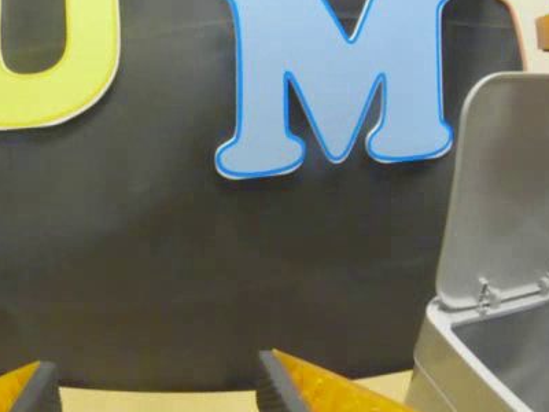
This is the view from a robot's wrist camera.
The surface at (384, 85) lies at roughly 24.1 inches from the camera.
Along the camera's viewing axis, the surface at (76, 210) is 22.2 inches out.
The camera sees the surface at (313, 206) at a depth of 24.5 inches.
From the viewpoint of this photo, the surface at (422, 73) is 24.4 inches away.
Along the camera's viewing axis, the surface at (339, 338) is 26.3 inches out.
